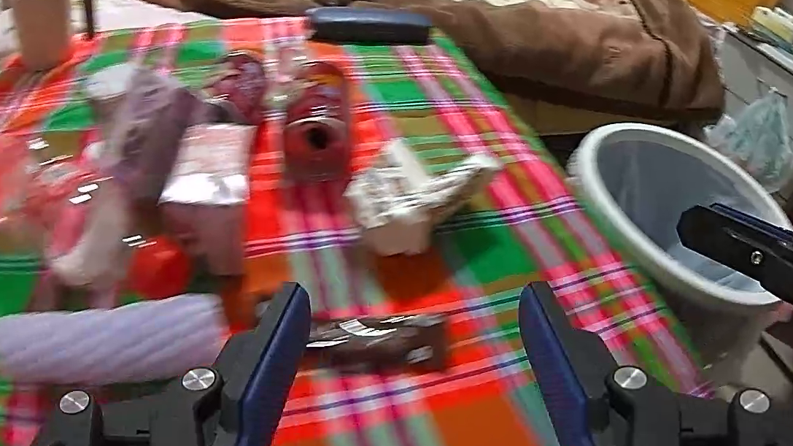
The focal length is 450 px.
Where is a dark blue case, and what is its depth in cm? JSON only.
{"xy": [368, 25], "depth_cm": 48.2}
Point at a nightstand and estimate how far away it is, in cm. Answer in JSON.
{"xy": [780, 79], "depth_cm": 80.5}
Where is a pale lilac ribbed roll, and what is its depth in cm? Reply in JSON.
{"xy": [109, 338], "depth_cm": 13.8}
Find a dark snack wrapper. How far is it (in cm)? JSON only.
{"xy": [379, 338], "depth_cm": 19.3}
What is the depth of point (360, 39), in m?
0.49
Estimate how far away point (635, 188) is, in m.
0.45
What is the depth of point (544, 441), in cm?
16.6
